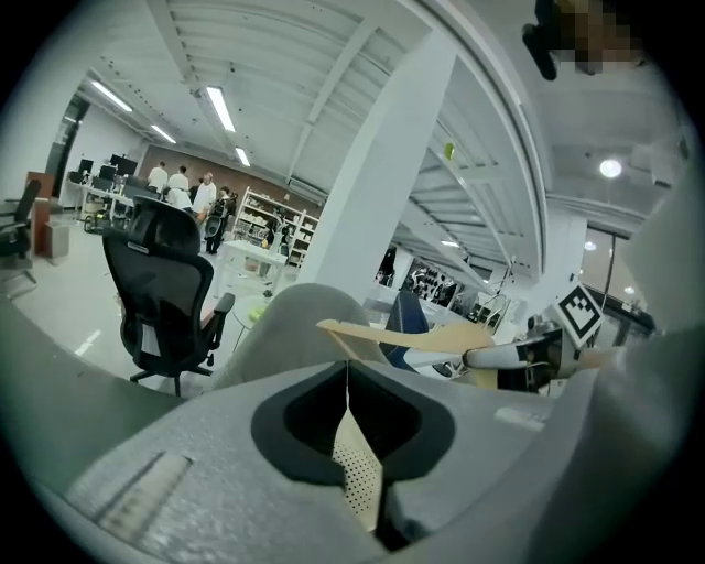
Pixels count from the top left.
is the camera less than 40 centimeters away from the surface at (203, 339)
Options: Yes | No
No
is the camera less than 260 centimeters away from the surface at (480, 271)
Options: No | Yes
No
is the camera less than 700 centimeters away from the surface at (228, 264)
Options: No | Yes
Yes
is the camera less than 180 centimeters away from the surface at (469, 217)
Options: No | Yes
Yes
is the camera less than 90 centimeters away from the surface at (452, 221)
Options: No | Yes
No
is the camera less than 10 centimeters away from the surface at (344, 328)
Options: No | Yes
No
